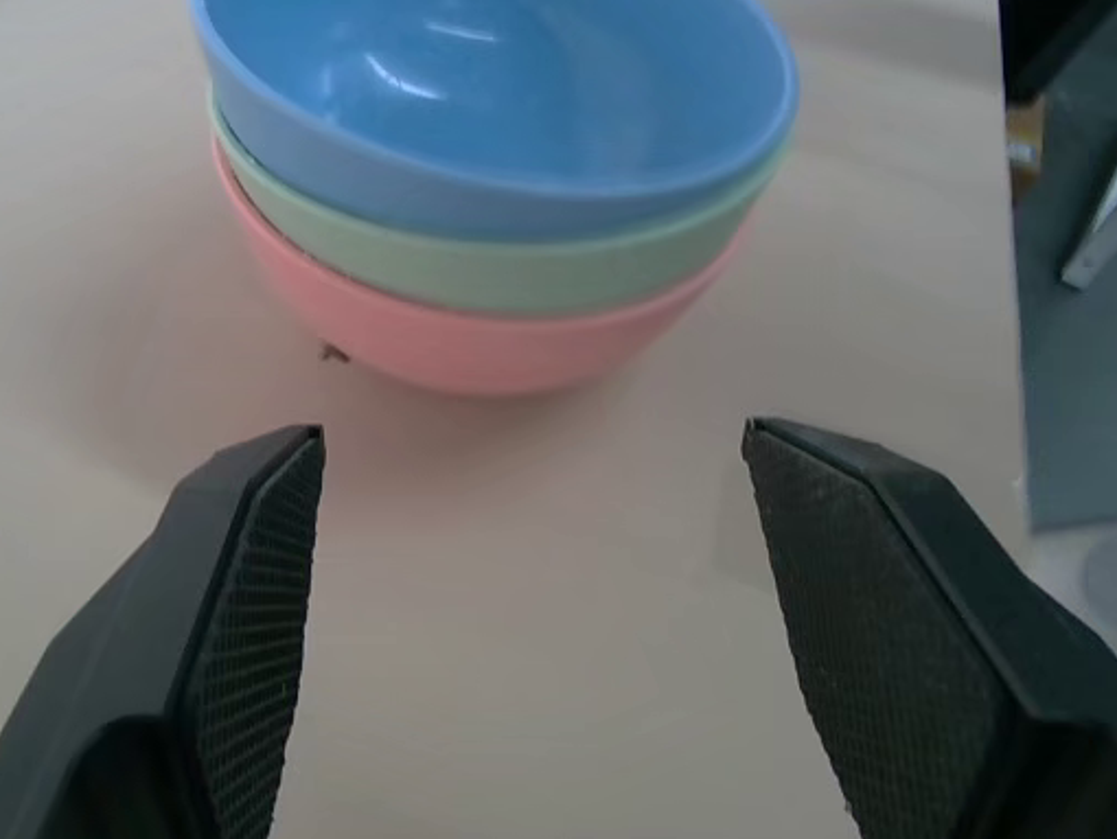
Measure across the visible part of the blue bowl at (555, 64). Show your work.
True size ≈ 13.3 cm
Opposite edges: (200, 37), (796, 83)
Size in the image = √((796 − 200)² + (83 − 37)²) = 598 px
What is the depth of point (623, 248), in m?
0.171
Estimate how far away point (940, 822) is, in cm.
6.4
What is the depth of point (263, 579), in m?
0.075
